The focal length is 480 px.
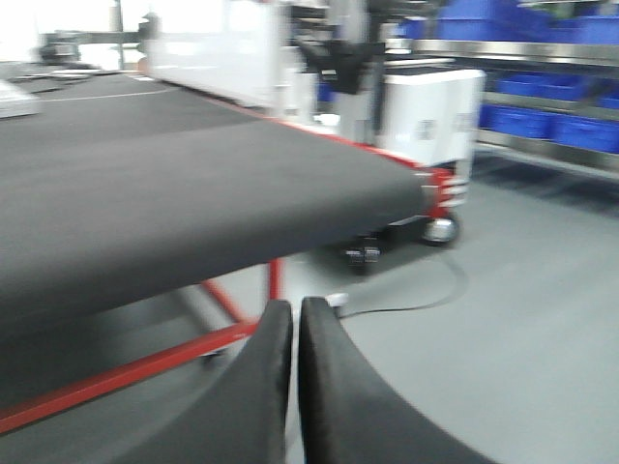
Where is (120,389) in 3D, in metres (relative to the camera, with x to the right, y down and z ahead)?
(-0.535, 0.527, 1.416)

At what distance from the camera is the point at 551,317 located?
5.879 feet

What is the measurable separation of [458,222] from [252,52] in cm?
143.4

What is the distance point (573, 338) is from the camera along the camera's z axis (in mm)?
1672

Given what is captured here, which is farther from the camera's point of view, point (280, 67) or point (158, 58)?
point (158, 58)

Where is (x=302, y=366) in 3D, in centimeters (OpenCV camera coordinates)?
(0.0, 3.5, 10.8)

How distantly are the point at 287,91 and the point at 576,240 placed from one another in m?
1.860

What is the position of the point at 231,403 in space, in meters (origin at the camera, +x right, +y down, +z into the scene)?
(-0.011, 0.029, 0.072)

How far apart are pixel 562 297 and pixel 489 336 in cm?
46.5

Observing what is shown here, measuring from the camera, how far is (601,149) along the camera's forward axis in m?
2.669

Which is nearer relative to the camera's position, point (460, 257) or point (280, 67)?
point (280, 67)

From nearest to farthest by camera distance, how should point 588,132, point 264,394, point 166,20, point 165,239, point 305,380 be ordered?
point 264,394
point 305,380
point 165,239
point 166,20
point 588,132

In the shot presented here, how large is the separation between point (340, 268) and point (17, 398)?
1311 mm

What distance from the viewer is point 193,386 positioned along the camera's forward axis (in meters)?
1.427

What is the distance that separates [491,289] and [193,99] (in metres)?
1.405

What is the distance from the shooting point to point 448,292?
196.9 cm

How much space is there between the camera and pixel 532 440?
1.260 meters

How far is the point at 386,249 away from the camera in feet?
7.687

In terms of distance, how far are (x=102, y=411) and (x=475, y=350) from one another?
3.851 ft

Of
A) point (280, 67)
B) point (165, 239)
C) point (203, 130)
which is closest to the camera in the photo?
point (165, 239)

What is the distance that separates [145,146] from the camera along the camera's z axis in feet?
3.363

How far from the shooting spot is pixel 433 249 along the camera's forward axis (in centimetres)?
234.4

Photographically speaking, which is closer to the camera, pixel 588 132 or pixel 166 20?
pixel 166 20
